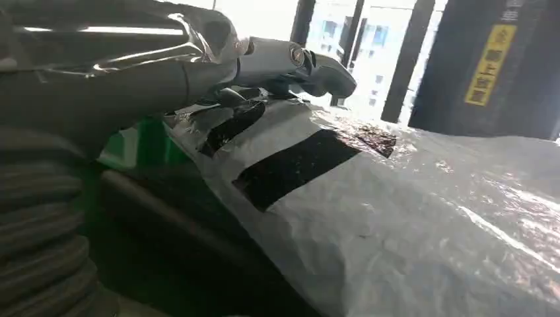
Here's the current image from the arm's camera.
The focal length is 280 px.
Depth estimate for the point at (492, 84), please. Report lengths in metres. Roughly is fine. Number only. 0.33
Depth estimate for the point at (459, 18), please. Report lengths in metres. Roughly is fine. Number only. 0.35
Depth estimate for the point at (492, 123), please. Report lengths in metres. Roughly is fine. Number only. 0.33
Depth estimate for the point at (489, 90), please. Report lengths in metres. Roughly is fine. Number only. 0.33
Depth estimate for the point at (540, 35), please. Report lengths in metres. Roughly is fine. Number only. 0.31
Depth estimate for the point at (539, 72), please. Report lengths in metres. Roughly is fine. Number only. 0.31
